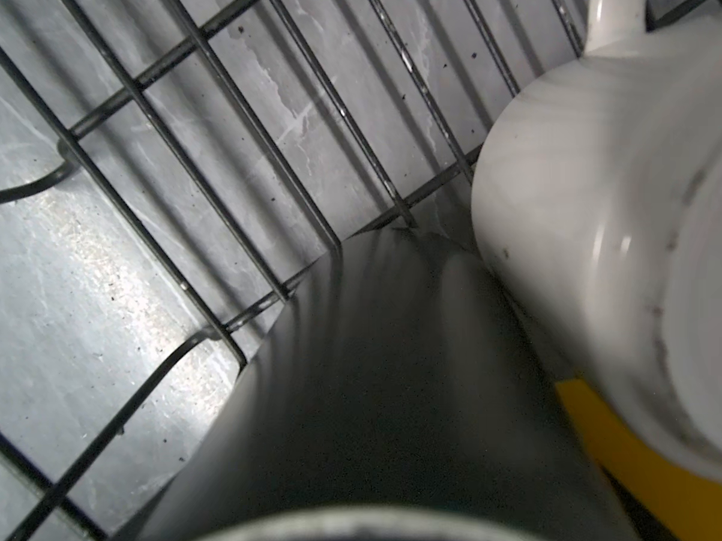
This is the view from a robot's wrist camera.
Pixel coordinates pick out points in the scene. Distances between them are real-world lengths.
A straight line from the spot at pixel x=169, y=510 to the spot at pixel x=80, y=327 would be 0.136m long.
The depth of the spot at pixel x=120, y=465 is 0.189m.
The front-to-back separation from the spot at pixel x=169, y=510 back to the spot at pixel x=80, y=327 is 0.107m.
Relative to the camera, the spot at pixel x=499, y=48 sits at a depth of 0.145m.
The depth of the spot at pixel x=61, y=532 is 0.196m.
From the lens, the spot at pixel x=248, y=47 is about 0.144m away.
